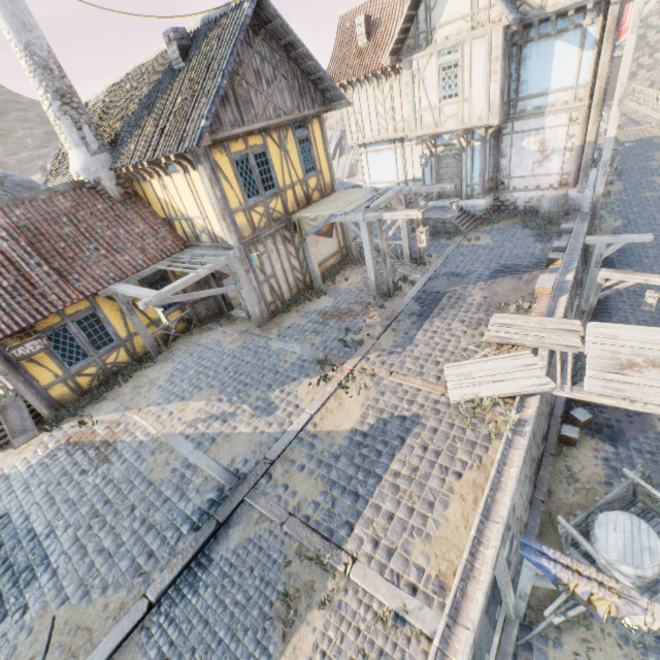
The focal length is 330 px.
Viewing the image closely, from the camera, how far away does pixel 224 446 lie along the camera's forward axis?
25.5ft

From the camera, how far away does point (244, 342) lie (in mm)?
11383

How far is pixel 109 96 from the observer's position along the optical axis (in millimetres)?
13617

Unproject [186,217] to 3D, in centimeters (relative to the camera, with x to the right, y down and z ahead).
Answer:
(-486, -381, 1115)

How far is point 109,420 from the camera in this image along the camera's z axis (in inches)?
374

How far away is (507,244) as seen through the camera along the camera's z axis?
517 inches

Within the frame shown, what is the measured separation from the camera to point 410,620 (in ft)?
14.7

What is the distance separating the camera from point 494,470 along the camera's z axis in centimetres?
582

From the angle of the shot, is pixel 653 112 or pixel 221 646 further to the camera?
pixel 653 112

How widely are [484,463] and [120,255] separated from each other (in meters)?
11.9

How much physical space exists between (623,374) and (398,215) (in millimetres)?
6561

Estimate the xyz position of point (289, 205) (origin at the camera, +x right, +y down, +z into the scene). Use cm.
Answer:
(-148, -452, 1200)

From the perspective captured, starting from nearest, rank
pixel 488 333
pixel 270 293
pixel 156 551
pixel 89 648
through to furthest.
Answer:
pixel 89 648, pixel 156 551, pixel 488 333, pixel 270 293

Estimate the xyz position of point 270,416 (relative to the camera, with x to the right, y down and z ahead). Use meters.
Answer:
(-1.48, 2.15, 8.23)

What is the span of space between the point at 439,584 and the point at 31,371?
11.4 metres

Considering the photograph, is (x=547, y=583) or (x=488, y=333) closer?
(x=547, y=583)

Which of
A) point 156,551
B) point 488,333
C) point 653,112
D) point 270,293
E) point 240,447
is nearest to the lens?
point 156,551

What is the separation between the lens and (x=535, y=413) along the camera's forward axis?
6578 mm

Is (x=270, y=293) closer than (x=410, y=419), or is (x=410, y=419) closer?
(x=410, y=419)

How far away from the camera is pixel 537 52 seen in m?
12.3

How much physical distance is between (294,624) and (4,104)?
120544mm

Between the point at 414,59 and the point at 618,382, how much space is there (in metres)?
14.6

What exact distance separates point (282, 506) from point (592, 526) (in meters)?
5.96
